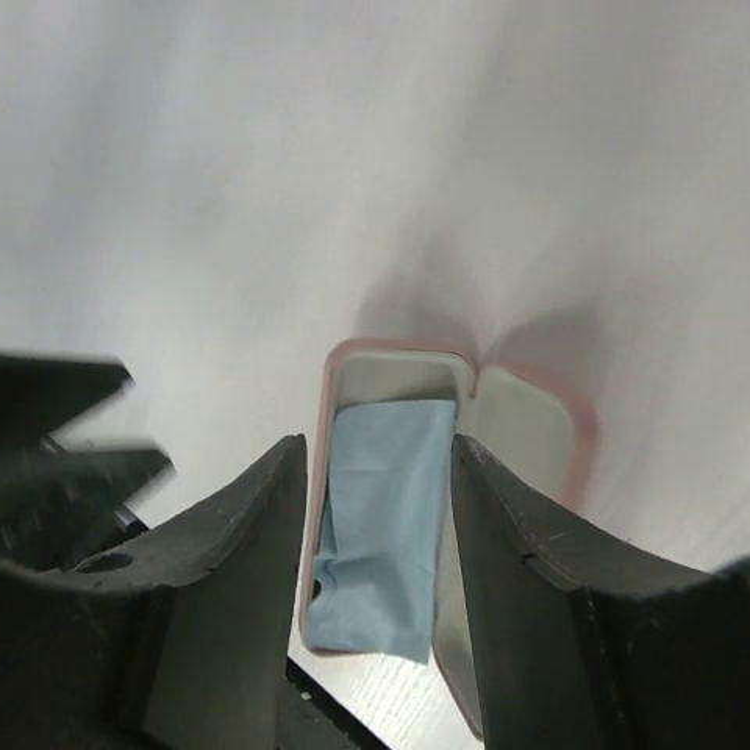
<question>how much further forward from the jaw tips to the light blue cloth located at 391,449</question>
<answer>2.9 in.</answer>
